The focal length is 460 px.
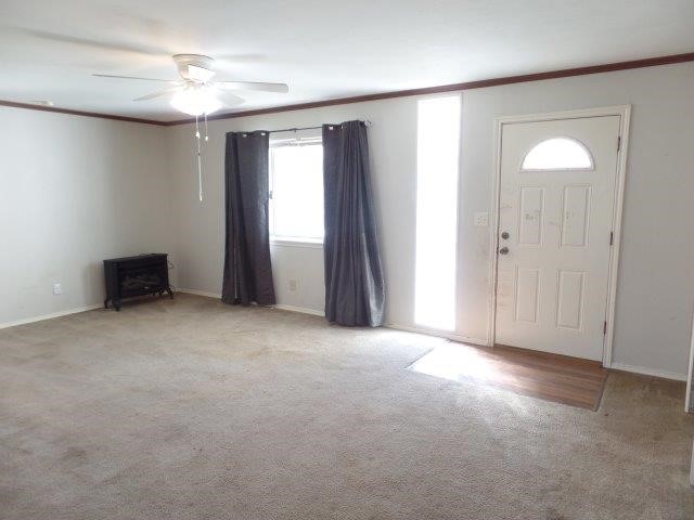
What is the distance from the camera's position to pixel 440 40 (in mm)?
2777

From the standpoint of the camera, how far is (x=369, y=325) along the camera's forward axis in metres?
4.59

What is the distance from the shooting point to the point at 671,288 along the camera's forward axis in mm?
3285

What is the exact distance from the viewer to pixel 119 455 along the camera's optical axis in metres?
2.44

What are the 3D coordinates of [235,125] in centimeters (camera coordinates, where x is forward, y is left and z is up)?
(542, 130, 158)

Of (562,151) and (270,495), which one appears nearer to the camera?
(270,495)

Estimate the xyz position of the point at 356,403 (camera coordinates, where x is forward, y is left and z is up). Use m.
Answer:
(3.02, -0.06, -0.94)

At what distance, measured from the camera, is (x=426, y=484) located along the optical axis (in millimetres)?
2197

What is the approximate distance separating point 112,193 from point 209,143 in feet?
4.29

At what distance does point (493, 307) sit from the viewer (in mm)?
4035

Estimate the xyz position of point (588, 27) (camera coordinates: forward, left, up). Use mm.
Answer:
(2562, -1336, 1288)

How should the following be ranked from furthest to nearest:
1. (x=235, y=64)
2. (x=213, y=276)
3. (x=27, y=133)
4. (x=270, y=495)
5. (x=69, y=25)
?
1. (x=213, y=276)
2. (x=27, y=133)
3. (x=235, y=64)
4. (x=69, y=25)
5. (x=270, y=495)

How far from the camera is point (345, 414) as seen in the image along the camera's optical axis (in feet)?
9.44

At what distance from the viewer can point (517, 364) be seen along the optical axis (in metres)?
3.66

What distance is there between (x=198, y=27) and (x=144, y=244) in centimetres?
400

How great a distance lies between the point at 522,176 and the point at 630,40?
3.95 feet

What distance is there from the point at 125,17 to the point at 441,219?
9.96 ft

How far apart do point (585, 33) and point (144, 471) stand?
3362mm

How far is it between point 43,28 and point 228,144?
277 centimetres

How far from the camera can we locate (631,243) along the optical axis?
3.39 metres

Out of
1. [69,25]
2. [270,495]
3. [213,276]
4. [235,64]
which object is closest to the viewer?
[270,495]

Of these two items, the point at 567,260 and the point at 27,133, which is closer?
the point at 567,260
